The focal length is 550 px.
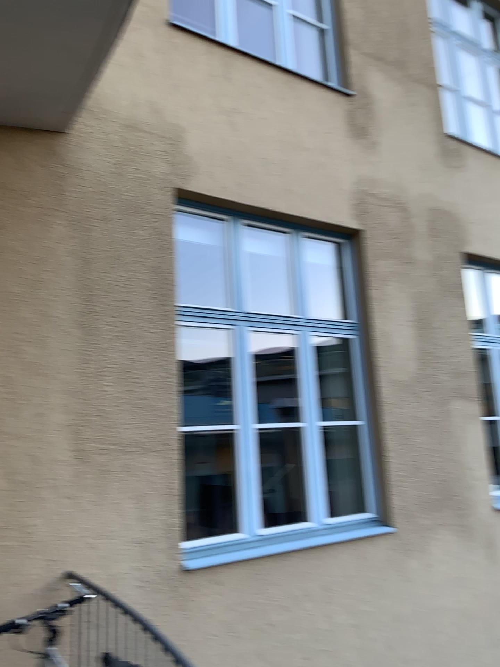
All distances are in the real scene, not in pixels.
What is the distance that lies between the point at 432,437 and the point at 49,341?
10.7 feet

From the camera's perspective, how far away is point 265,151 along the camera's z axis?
14.3 ft

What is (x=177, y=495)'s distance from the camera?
3408 millimetres

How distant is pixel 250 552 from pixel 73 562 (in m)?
1.17

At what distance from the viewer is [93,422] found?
3.23 m

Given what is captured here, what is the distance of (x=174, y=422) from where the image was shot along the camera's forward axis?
3494mm

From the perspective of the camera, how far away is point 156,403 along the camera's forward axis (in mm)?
3455

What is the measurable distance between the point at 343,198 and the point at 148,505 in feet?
9.72

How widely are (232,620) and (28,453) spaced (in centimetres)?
163

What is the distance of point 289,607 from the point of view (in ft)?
12.0

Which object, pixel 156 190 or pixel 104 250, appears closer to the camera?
pixel 104 250

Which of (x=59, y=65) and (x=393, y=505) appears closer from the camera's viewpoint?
(x=59, y=65)

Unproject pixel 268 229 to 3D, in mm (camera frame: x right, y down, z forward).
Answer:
(153, -769, 4398)

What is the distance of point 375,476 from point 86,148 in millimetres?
3219

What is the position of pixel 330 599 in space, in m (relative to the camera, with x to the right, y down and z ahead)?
(0.57, 1.89, 3.85)

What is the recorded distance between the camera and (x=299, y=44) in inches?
189

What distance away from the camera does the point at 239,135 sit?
4.26 meters

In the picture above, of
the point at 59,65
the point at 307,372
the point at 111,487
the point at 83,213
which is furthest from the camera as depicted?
the point at 307,372

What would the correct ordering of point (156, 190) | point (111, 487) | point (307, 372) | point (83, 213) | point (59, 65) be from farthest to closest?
point (307, 372), point (156, 190), point (83, 213), point (111, 487), point (59, 65)

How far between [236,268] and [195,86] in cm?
138

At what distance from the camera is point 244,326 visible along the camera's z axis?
13.5 feet

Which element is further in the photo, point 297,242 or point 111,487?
point 297,242

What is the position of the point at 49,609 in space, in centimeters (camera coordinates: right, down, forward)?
(-88, 125, 244)
